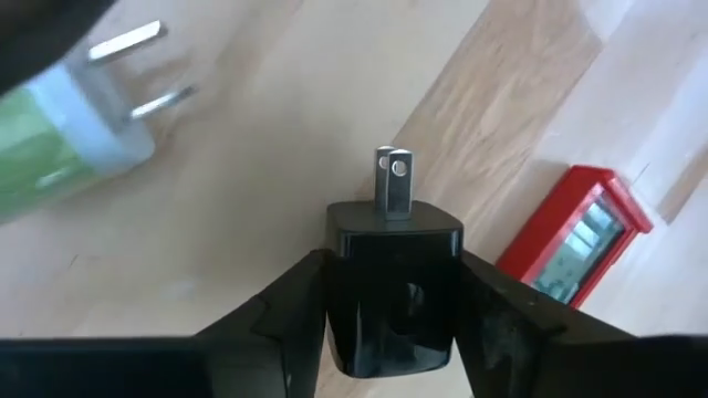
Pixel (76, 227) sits nine centimetres from the camera.
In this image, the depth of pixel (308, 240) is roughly eleven centimetres.
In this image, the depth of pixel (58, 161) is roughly six centimetres.
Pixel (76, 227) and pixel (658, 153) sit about twenty-one centimetres from each other.
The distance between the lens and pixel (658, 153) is fifteen centimetres.
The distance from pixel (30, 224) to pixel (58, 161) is four centimetres.
